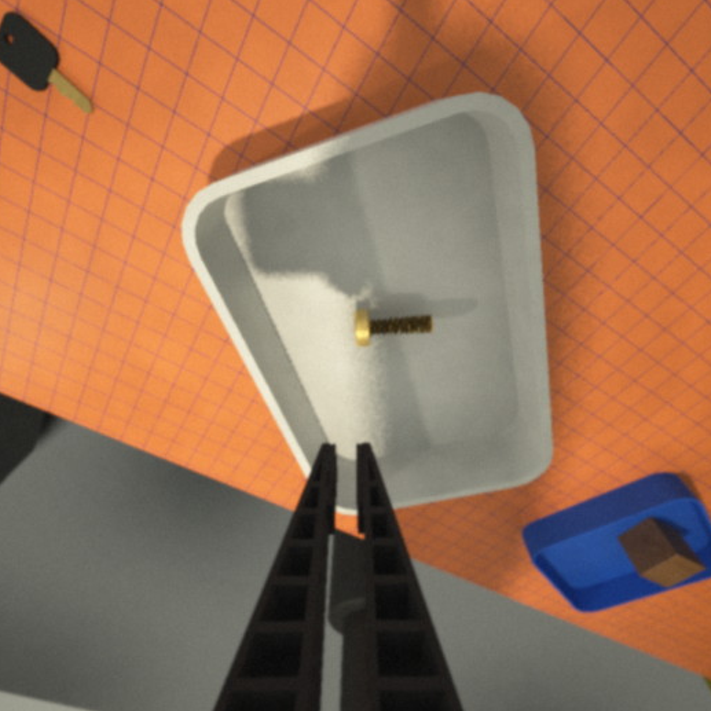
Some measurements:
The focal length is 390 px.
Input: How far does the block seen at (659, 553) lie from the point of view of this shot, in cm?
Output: ~32.9 cm
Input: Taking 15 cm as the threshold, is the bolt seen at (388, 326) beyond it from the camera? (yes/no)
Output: yes
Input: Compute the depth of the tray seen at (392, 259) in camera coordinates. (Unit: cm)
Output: ~23.1 cm
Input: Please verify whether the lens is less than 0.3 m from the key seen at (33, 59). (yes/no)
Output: yes
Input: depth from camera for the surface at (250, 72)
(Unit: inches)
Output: ~7.4 in
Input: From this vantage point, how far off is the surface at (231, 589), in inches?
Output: ~83.9 in
